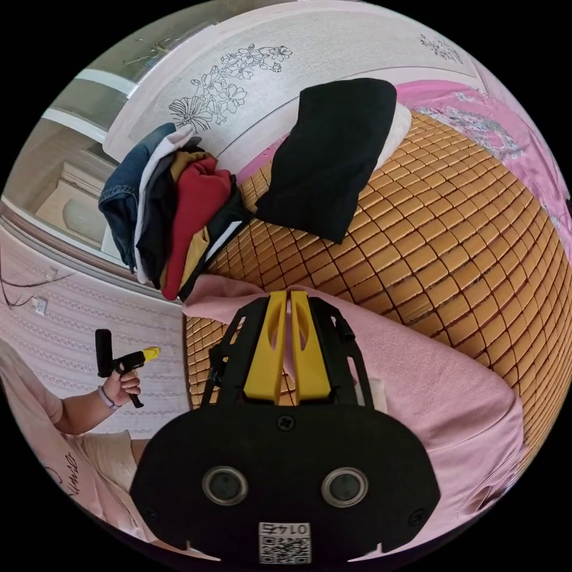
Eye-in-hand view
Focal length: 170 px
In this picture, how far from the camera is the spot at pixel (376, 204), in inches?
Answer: 9.7 in
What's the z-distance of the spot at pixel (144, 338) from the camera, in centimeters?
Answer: 105.0 cm
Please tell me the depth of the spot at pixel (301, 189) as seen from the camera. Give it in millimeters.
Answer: 274 mm
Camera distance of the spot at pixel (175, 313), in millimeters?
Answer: 1423 mm
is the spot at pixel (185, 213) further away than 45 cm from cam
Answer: no
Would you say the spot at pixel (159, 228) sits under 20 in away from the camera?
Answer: yes
